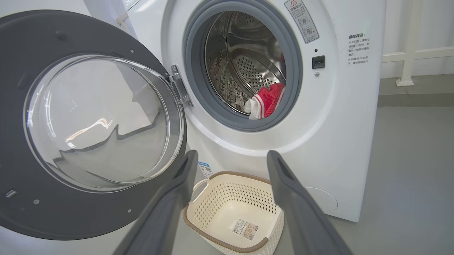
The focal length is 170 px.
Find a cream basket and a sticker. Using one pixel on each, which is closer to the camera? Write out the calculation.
Cream basket: pixel (234, 205), depth: about 62.7 cm
Sticker: pixel (245, 228), depth: about 53.7 cm
Compare the depths: 53.7 < 62.7
Closer to the camera: sticker
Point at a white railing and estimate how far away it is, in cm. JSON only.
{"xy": [407, 56], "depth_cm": 73.3}
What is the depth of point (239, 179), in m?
0.584
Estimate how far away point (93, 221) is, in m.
0.306
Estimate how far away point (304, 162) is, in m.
0.423
